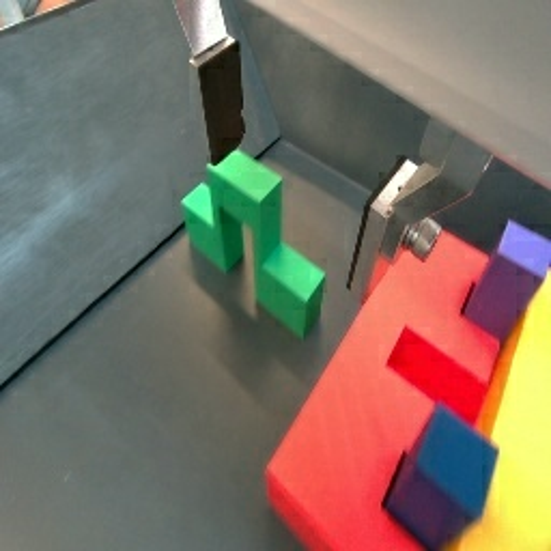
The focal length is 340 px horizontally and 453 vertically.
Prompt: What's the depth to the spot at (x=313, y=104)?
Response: It's about 43.4 centimeters away.

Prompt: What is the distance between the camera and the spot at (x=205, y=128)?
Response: Roughly 15.8 centimeters from the viewpoint.

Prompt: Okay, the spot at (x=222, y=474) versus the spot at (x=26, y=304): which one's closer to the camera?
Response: It's the spot at (x=222, y=474).

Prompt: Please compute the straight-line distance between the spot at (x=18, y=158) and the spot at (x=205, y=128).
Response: Roughly 26.2 centimeters.

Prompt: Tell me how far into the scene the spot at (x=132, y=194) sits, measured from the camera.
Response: 36.4 centimeters, roughly.

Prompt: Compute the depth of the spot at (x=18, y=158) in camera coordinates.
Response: Approximately 31.5 centimeters.

